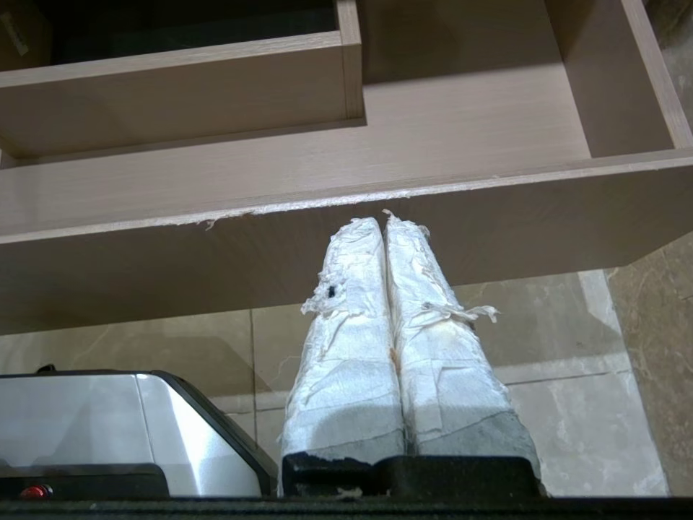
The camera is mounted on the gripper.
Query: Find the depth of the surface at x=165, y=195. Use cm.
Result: 52 centimeters
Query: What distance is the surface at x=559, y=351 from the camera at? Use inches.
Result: 27 inches
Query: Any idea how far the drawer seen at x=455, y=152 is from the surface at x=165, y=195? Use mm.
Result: 332 millimeters
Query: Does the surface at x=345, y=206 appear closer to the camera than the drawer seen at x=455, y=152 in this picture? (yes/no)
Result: yes
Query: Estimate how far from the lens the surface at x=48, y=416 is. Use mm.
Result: 459 millimeters
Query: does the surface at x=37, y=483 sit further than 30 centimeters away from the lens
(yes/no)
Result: yes
